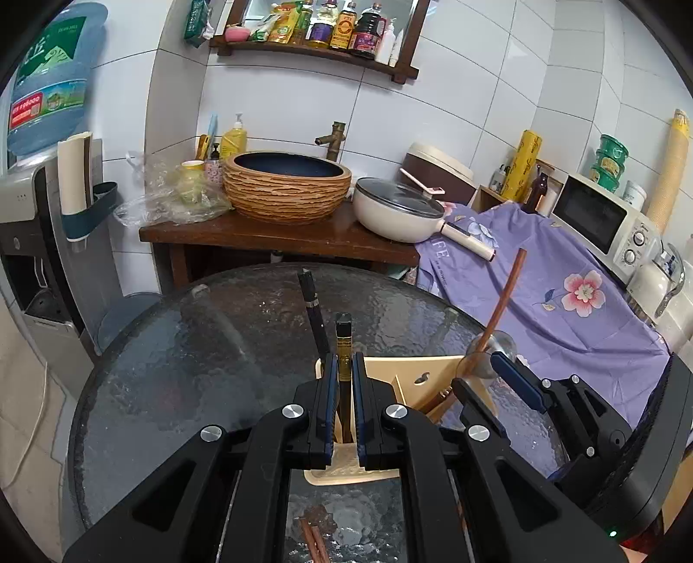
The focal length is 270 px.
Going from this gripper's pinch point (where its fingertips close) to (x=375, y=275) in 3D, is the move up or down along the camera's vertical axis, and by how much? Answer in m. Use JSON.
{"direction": "up", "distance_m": 0.070}

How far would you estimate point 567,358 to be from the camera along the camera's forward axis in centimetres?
54.8

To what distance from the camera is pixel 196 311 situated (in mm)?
386

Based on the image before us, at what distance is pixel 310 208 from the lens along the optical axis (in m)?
0.66

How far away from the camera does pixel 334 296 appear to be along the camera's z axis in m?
0.51

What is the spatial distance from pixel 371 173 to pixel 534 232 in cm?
69.4

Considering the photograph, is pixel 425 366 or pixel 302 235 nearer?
pixel 425 366

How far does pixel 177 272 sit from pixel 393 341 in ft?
2.04

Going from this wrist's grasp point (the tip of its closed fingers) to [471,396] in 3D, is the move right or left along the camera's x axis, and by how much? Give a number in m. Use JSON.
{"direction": "right", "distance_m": 0.079}

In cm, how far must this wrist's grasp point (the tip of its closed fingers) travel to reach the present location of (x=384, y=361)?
8.1

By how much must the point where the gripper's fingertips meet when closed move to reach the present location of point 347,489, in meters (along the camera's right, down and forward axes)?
(0.001, 0.184, 0.104)

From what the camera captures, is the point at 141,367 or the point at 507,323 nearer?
the point at 141,367

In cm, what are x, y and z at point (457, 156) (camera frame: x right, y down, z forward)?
(49.8, -60.3, 101.1)

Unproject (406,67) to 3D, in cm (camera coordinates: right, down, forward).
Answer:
(22.1, -82.3, 69.9)

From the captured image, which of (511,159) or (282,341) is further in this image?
(511,159)

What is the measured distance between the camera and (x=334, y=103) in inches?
32.01

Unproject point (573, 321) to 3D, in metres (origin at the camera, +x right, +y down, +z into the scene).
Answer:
(0.693, 0.092, 0.586)

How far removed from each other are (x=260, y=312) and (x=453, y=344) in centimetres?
35.5

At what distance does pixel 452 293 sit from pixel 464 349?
296mm

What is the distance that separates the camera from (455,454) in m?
0.06

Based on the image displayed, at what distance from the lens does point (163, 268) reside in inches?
27.65

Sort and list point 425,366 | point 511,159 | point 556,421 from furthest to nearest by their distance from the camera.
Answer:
point 511,159
point 425,366
point 556,421

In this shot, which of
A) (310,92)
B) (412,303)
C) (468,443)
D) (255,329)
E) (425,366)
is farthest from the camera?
(310,92)

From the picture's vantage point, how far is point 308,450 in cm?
6.6

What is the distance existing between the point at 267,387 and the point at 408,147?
40.63 inches

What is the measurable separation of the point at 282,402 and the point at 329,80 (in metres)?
1.01

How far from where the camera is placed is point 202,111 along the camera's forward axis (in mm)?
720
